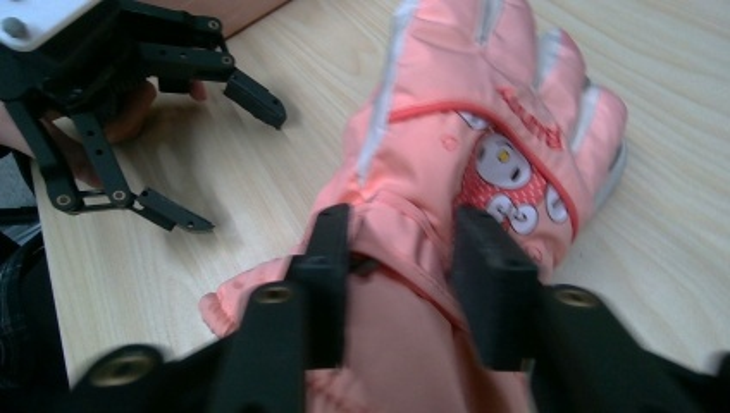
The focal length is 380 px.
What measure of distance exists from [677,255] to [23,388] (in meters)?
0.440

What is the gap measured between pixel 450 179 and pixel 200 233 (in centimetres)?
17.2

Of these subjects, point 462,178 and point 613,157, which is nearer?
point 462,178

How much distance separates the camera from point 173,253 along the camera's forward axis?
22.4cm

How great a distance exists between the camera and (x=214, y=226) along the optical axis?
20.4cm

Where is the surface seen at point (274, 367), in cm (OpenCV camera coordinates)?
(-1.2, 2.2, 5.0)

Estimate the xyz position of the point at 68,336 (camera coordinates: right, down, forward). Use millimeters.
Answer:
(-170, 75, 213)

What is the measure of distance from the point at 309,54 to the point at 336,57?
0.024 metres

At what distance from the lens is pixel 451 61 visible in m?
0.122

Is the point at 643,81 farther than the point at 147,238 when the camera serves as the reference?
No

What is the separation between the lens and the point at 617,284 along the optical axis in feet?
0.539

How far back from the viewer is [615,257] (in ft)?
0.556

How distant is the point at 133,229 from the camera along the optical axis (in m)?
0.239

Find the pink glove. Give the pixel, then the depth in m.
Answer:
(481, 155), 0.126 m

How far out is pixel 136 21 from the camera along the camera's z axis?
201 millimetres

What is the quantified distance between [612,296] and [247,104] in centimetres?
22.1

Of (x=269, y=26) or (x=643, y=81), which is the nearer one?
(x=643, y=81)

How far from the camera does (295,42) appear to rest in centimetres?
29.0
